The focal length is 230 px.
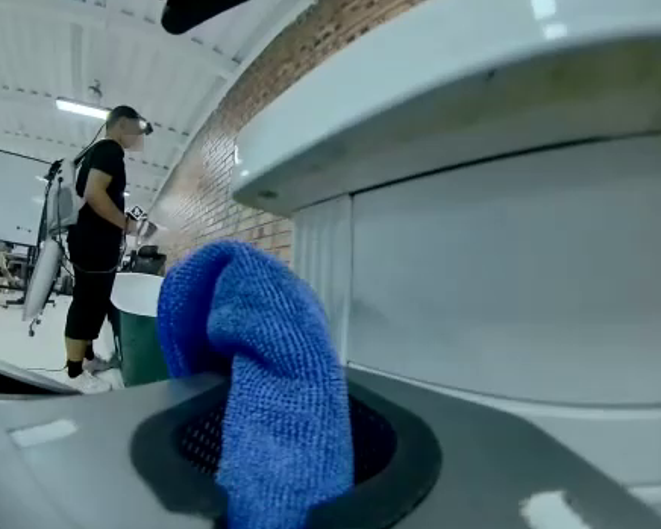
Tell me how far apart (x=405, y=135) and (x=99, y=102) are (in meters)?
3.567

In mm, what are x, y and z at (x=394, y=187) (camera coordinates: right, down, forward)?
(32, -37, 109)

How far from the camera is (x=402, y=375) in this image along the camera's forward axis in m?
0.098

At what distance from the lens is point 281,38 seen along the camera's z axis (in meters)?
1.165

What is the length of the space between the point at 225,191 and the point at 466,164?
1.567m

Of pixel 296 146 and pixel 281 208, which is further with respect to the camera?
pixel 281 208

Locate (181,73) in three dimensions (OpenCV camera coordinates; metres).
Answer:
(-1.413, -1.912, 1.530)

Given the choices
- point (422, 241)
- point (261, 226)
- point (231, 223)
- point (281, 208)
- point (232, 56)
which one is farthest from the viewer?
point (232, 56)

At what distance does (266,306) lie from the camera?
8.0 centimetres

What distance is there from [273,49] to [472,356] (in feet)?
6.487

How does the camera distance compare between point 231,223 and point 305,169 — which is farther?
point 231,223

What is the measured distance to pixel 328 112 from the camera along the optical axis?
0.253ft

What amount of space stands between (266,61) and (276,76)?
0.375 metres

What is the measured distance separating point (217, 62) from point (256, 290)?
2558 mm

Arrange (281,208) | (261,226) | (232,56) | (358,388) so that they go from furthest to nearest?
(232,56) > (261,226) > (281,208) > (358,388)

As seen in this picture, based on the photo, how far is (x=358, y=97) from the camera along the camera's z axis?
0.223ft

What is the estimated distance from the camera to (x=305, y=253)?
0.144 m

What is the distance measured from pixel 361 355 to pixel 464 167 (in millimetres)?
98

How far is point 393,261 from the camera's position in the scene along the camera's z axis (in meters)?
0.108

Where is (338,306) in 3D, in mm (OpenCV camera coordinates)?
(5, 23, 122)

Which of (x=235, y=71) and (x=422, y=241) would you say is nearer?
(x=422, y=241)

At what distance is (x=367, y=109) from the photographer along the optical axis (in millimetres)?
66

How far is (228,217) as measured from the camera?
130.1 cm
